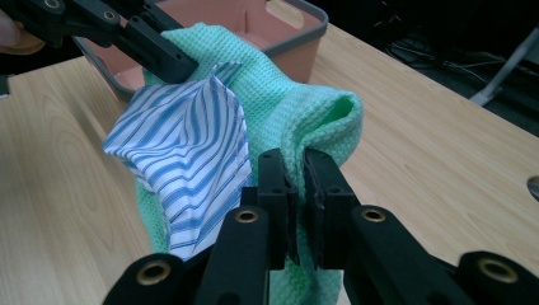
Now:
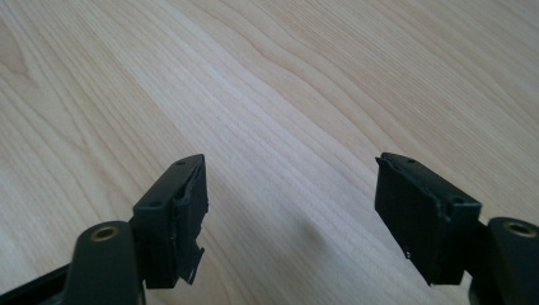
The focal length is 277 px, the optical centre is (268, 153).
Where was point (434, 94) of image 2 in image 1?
out of view
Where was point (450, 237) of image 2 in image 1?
on the gripper
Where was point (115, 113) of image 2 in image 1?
out of view
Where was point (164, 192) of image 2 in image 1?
on the gripper
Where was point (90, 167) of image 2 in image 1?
out of view
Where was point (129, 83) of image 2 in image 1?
out of view
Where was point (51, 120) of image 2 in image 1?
out of view
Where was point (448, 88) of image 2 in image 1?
out of view
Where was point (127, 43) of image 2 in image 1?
out of view
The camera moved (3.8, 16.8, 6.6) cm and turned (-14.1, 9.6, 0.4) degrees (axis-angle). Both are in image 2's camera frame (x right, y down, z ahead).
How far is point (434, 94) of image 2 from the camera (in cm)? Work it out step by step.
Match in image 1: out of view, so can't triangulate
Depth by eye: about 18.1 cm
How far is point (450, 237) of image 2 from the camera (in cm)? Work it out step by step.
Match in image 1: it moves with the camera, so can't triangulate
Depth by eye: about 6.7 cm
